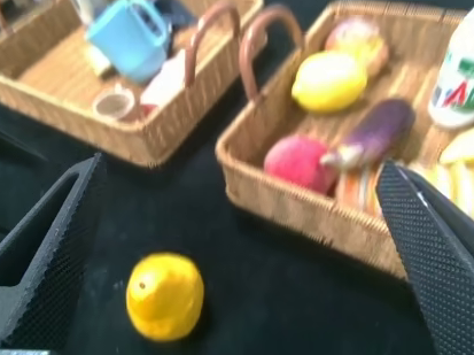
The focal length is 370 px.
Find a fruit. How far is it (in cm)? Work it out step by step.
Pixel: (164, 298)
Edges: (165, 253), (165, 340)
Size in the image = 340 - 253 = 87 px
Real size: about 7.3 cm
Depth = focal length * real size / size in the image = 370 * 7.3 / 87 = 31.0 cm
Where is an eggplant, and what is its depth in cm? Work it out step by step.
Pixel: (383, 128)
Edges: (357, 125), (385, 153)
Size in the image = sqrt((385 - 357)^2 + (153 - 125)^2) = 40 px
Real size: about 3.5 cm
Depth = focal length * real size / size in the image = 370 * 3.5 / 40 = 32.4 cm
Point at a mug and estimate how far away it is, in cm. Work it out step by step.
Pixel: (131, 43)
Edges: (110, 60), (158, 14)
Size in the image = sqrt((158 - 110)^2 + (60 - 14)^2) = 66 px
Real size: about 10.2 cm
Depth = focal length * real size / size in the image = 370 * 10.2 / 66 = 57.2 cm
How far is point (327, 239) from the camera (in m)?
0.357
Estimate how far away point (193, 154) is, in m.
0.473
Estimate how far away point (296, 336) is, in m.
0.318
